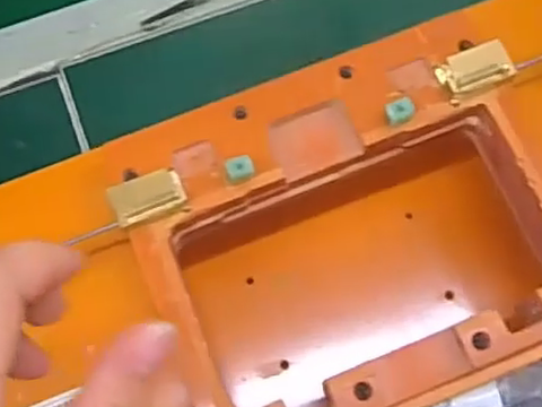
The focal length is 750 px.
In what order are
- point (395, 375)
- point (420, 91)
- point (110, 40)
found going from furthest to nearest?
point (110, 40)
point (420, 91)
point (395, 375)

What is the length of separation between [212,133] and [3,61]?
19.8 cm

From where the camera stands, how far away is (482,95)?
14.29 inches

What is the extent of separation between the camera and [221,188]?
0.350 metres

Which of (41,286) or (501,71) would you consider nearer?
(41,286)

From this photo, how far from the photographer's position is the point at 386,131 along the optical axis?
362mm

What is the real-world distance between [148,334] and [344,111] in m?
0.189

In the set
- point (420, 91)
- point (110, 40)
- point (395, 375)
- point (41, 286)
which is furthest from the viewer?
point (110, 40)

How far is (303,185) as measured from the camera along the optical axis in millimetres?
370

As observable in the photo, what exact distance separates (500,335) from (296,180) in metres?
0.116

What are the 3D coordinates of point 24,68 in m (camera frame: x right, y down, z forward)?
(-0.160, -0.087, 0.484)

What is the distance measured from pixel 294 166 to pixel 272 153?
1.2 cm

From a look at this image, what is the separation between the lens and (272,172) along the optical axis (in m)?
0.351

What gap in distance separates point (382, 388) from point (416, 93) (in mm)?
139

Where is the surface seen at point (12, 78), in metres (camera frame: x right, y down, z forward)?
(-0.165, -0.080, 0.478)

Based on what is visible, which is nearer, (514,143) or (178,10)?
(514,143)

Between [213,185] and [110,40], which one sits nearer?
[213,185]

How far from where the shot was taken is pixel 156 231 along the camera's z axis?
34.3 cm

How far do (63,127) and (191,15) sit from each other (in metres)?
0.110

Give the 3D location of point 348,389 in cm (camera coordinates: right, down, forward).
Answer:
(3.3, 8.0, 32.6)

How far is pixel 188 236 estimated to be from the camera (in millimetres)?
363

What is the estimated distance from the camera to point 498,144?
36.8cm

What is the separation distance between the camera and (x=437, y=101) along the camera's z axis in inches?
14.24
